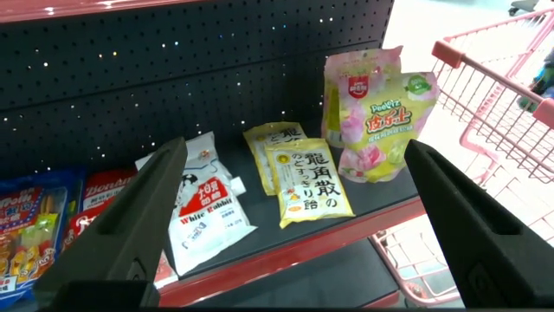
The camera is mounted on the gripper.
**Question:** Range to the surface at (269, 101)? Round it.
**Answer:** Estimated at 0.63 m.

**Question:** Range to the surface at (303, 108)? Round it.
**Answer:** Estimated at 0.67 m.

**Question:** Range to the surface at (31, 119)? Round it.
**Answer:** Estimated at 0.48 m.

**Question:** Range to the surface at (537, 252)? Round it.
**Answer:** Estimated at 0.07 m.

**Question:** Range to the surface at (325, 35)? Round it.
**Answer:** Estimated at 0.58 m.

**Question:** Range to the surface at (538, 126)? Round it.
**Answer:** Estimated at 0.42 m.

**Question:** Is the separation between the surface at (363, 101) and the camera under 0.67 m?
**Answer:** Yes.

